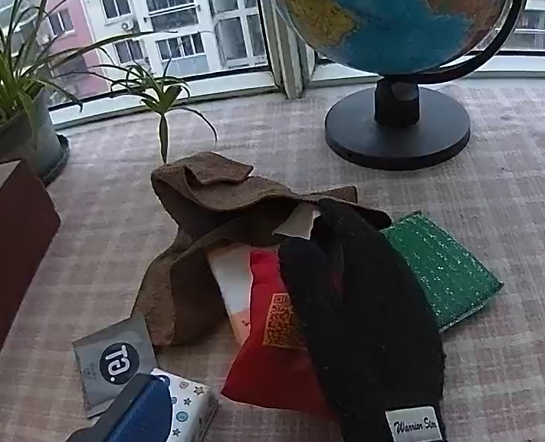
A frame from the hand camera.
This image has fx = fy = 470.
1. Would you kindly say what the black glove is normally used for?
It is worn on the hand to keep it warm or protected.
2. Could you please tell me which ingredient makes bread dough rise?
Yeast
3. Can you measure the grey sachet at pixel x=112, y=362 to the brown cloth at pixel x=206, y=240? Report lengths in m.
0.130
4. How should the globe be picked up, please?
Hold it steadily by its base or stand so that the ball doesn't swing or tip over.
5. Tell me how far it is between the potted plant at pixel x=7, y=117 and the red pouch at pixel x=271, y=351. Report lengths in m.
0.517
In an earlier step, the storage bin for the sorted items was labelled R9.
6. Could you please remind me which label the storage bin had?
The storage bin was labelled R9.
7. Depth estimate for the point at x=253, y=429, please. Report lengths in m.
0.313
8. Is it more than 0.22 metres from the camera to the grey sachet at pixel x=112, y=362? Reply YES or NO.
YES.
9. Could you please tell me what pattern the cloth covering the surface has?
A plaid check pattern
